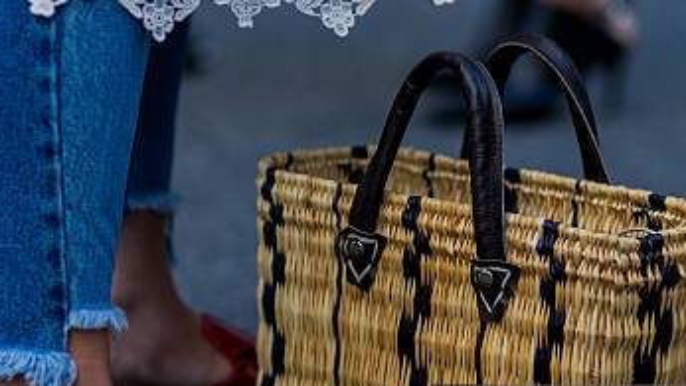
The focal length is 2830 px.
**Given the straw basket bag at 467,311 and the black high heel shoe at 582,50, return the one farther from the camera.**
black high heel shoe

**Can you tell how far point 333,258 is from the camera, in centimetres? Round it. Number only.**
214

